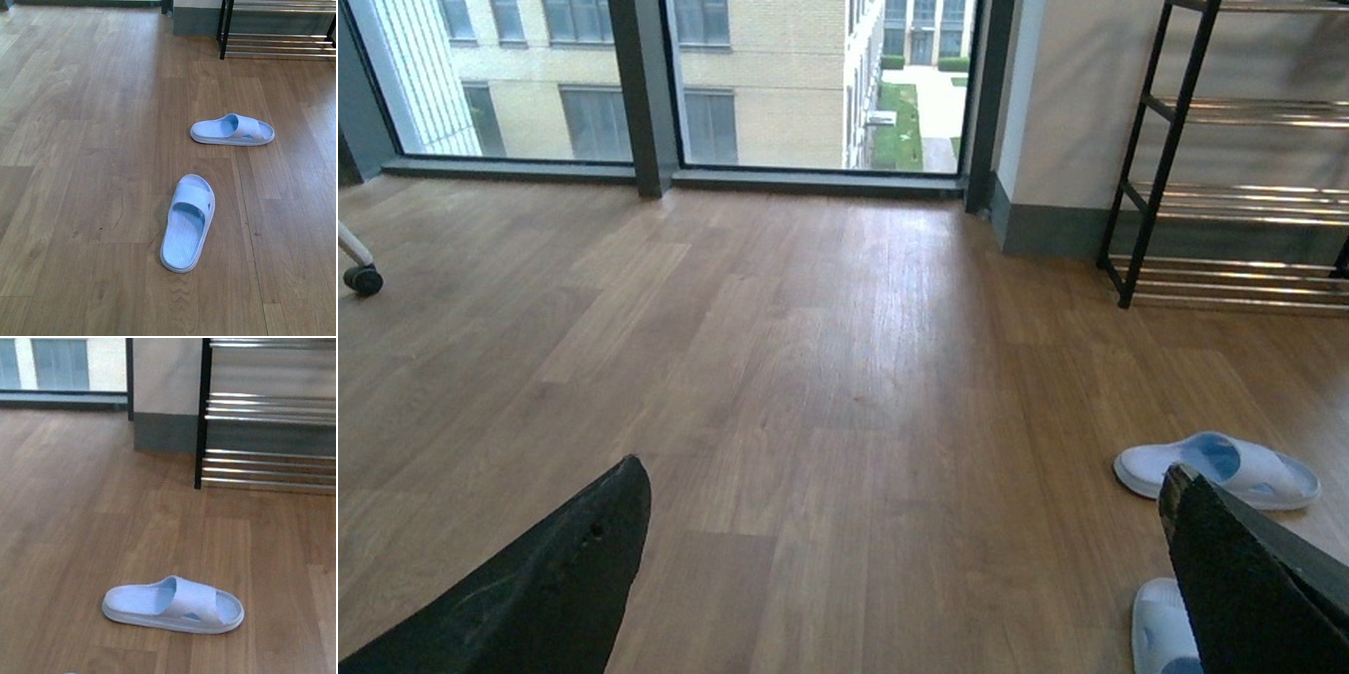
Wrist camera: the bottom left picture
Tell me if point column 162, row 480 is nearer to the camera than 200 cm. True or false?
true

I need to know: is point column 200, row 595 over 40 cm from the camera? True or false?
true

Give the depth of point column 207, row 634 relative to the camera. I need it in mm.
around 782 mm

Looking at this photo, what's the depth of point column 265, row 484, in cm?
around 127.7 cm

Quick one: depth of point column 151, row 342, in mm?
around 1312 mm

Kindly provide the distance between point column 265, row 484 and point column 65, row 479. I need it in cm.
around 54.7 cm

